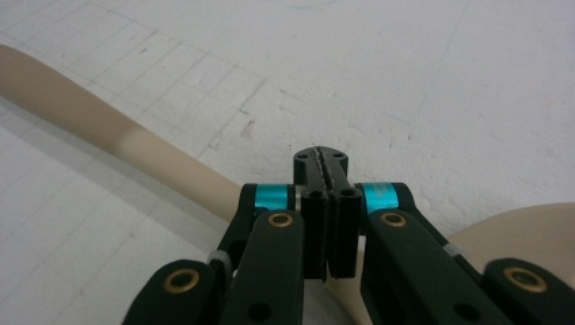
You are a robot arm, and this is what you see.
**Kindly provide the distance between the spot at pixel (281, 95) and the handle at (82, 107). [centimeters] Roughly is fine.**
My estimate is 9 cm.

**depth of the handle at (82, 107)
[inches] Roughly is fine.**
The handle at (82, 107) sits about 5 in away.

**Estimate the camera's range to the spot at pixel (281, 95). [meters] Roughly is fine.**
Depth: 0.15 m.

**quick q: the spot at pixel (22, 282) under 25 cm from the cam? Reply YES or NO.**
YES.

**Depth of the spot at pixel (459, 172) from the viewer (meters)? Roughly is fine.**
Looks like 0.13 m.

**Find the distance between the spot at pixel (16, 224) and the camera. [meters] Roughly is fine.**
The spot at pixel (16, 224) sits about 0.12 m away.

